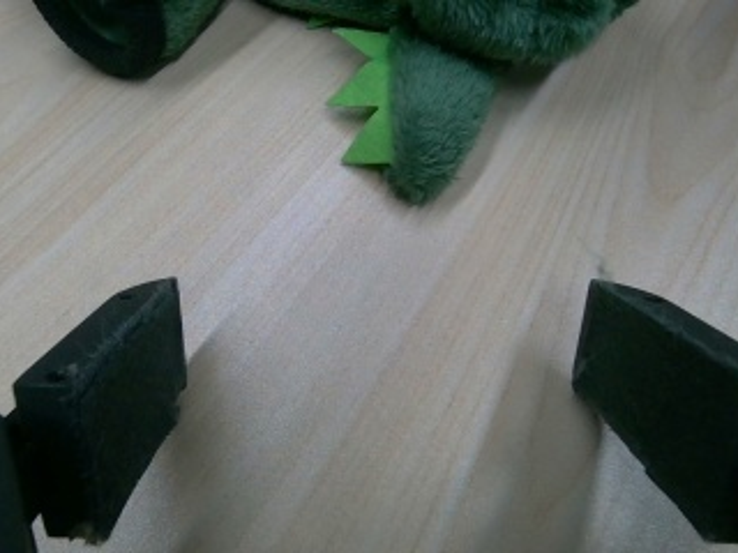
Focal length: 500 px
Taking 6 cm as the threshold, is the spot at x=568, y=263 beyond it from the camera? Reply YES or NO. YES
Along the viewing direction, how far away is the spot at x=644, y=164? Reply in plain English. The camera is 13.5 cm from the spot at x=644, y=164.
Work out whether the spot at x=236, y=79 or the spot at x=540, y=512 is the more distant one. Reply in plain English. Farther: the spot at x=236, y=79
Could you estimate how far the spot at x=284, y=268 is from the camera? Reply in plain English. I'd estimate 11.5 cm.
